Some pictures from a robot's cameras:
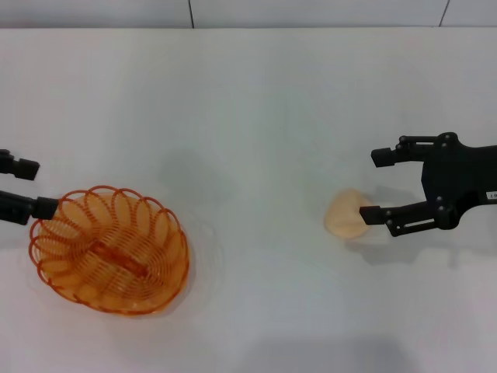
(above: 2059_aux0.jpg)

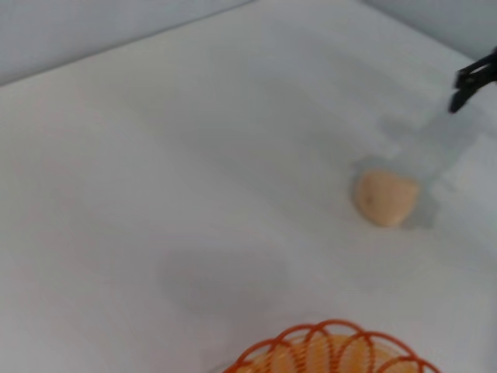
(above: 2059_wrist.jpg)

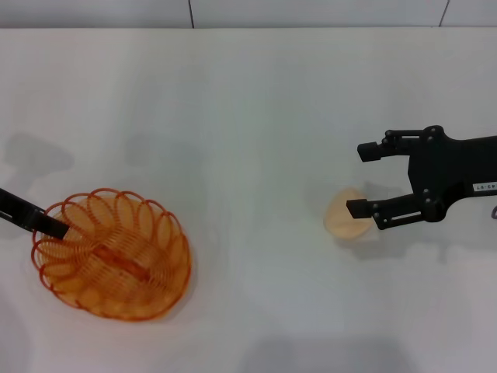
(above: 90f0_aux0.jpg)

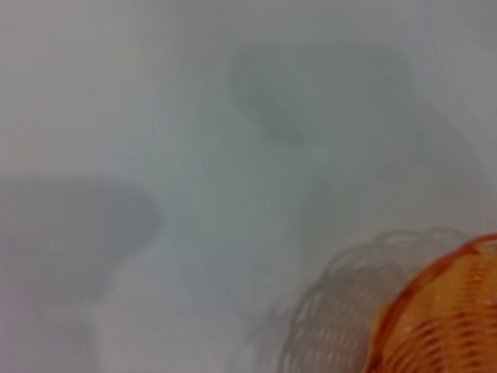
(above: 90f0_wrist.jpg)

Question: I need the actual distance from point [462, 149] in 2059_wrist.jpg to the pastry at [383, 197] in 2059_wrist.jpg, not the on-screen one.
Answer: They're about 24 centimetres apart.

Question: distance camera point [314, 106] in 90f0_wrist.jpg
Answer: Around 25 centimetres.

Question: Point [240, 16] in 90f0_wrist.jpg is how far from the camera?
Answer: About 26 centimetres.

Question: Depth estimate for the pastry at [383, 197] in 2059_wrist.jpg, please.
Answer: The depth is 47 centimetres.

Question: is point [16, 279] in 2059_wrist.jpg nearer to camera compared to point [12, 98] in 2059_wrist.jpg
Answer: Yes.

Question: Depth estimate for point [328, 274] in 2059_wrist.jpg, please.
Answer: It's 42 centimetres away.

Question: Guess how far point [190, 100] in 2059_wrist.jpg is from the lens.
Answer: About 54 centimetres from the camera.

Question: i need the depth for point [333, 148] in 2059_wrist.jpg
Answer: 56 centimetres from the camera.

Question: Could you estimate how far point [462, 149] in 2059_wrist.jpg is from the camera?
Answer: The camera is 64 centimetres from point [462, 149] in 2059_wrist.jpg.

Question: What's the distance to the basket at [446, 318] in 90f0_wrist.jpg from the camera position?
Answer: It's roughly 21 centimetres from the lens.

